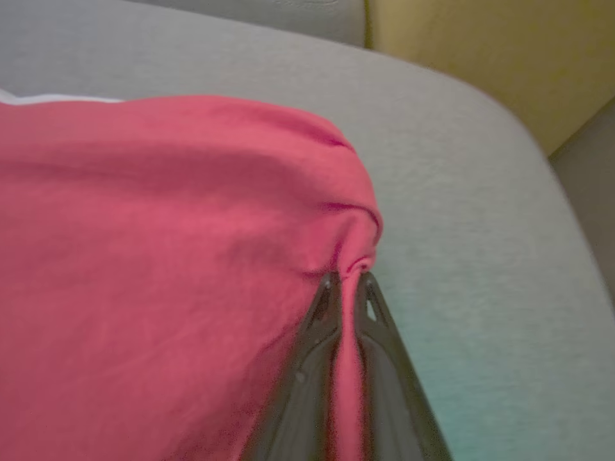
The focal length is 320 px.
Depth reading at the surface at (562, 134) in centimetres? Leave out the unit.
41.5

Give me the range from the camera to the surface at (9, 49). In centimetres, please. Leave out the unit.
18.3

How far away does the surface at (579, 165) sit from the point where this was shot in centimetres? Leave out the unit.
42.6

Need depth of the surface at (586, 152) from the camera. In centimetres, please. Leave out the unit.
41.6

Hey, which is nearer the camera, the surface at (505, 333) or the surface at (536, 70)?
surface at (505, 333)

What's the camera's distance to the surface at (456, 225) in centimetres? Leave out the unit.
16.6

